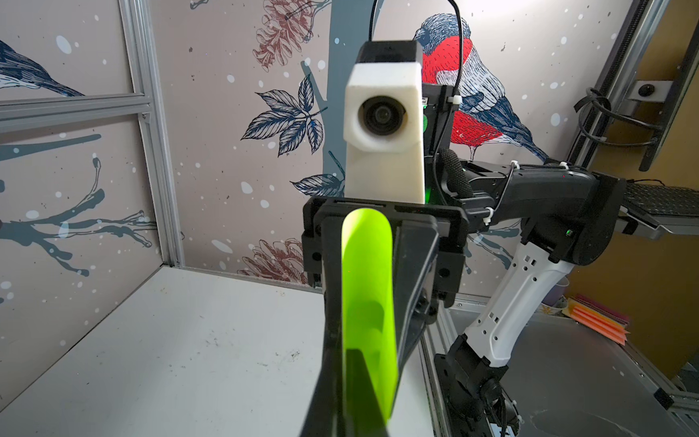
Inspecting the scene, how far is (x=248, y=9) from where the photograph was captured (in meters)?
0.549

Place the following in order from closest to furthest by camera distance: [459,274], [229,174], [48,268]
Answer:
[459,274]
[48,268]
[229,174]

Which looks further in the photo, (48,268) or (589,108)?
(589,108)

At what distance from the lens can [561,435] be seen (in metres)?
0.518

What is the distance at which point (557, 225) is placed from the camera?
1.254 feet

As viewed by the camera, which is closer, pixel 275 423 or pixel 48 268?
pixel 275 423

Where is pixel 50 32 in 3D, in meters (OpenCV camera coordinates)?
(-0.500, -0.292, 0.436)

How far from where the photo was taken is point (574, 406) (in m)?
0.568

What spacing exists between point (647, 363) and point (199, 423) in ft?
3.374

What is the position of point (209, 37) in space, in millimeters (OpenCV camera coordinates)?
(-307, -371, 574)

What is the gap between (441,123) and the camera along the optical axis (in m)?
0.232

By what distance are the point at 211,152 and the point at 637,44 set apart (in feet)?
3.094

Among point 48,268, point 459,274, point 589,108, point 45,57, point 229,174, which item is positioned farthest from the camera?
point 229,174

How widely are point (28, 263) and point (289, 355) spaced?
497mm

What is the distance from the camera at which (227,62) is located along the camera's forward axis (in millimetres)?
593

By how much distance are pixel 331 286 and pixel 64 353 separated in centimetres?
72.7

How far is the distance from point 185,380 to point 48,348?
275 mm

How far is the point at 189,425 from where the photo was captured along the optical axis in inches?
17.77

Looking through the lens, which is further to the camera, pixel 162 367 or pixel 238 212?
pixel 238 212

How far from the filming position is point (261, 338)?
0.608 metres

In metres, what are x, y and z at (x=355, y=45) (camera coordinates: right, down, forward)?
(0.012, -0.349, 0.567)

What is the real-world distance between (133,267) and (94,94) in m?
0.399

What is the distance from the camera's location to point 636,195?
1.836 feet
